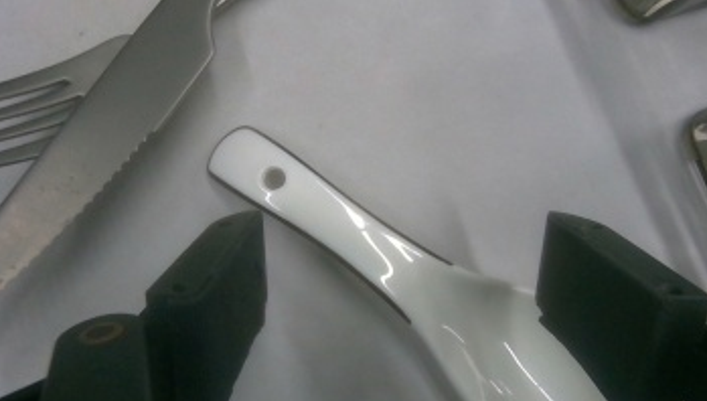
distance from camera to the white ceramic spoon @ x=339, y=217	11.4 cm.
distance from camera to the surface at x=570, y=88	14.0 cm.
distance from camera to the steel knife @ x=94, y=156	10.4 cm.
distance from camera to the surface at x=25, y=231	9.7 cm.
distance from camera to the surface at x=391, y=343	11.9 cm.
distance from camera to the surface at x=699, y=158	13.7 cm.
